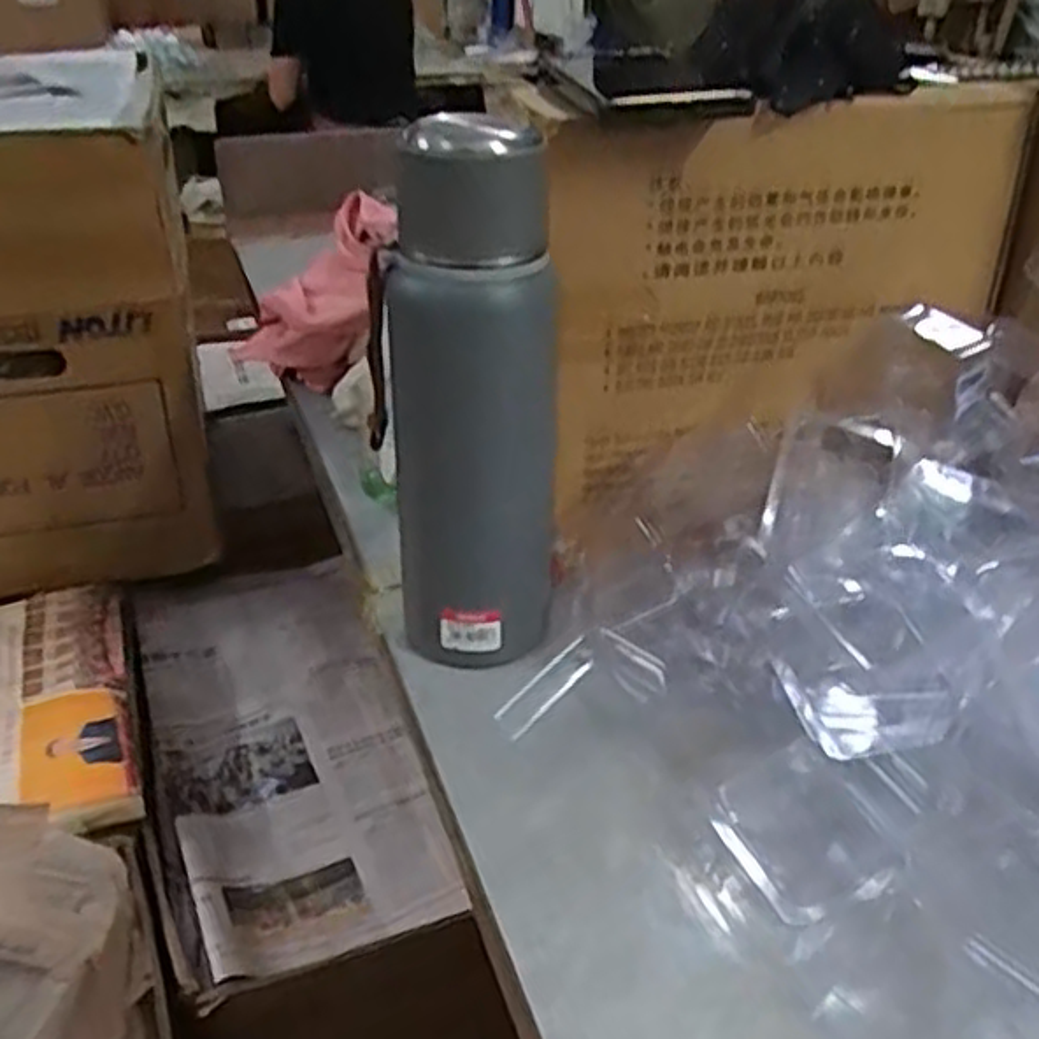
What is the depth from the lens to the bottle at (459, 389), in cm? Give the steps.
Edge pixels: (472, 113), (472, 669)
True size parallel to the image plane ≈ 27.6 cm
Size in pixels = 669 − 113 = 556 px
Focal length ≈ 1010 px
Depth = focal length × true size / size in pixels = 1010 × 27.6 / 556 = 50.1 cm
